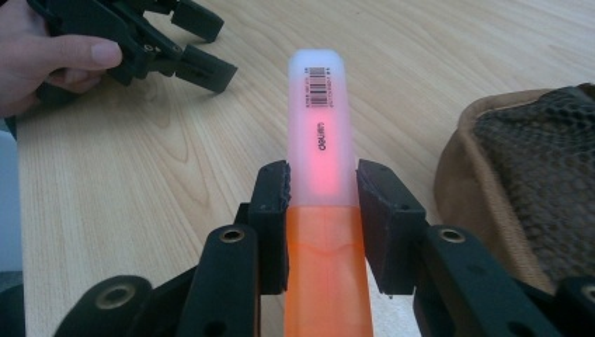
Operator: Which has the larger depth value, the spot at pixel (448, 134) or the spot at pixel (293, 253)?
Robot: It's the spot at pixel (448, 134).
Operator: Depth estimate for the spot at pixel (562, 52), please. Give it in cm.
Robot: 23.6 centimeters.
Operator: Let me know the depth of the spot at pixel (228, 167). Give it in cm.
Robot: Its depth is about 19.3 centimeters.
Operator: What's the depth to the spot at pixel (435, 84)? Give it in cm.
Robot: 22.5 centimeters, roughly.
Operator: Tell me whether the spot at pixel (136, 222) is closer to the camera than the spot at pixel (459, 291). True or false?
Robot: False.
Operator: Can you estimate how far the spot at pixel (459, 291) is from the spot at pixel (435, 84)? Give it in cm.
Robot: My estimate is 20.5 centimeters.
